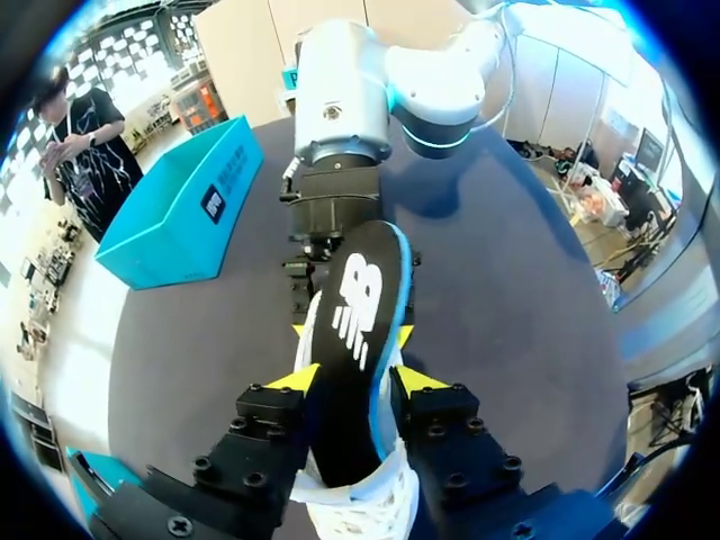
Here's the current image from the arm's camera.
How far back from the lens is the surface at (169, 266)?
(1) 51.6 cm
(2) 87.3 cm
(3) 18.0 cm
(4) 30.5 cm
(4) 30.5 cm
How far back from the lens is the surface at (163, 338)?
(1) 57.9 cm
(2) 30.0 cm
(2) 30.0 cm
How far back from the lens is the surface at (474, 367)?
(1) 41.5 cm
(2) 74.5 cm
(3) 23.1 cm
(3) 23.1 cm
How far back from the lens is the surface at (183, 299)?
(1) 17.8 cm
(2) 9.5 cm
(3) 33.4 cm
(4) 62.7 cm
(3) 33.4 cm
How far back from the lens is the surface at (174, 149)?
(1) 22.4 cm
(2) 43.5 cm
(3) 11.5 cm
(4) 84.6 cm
(2) 43.5 cm
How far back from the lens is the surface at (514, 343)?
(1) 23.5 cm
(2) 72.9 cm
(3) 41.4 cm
(1) 23.5 cm
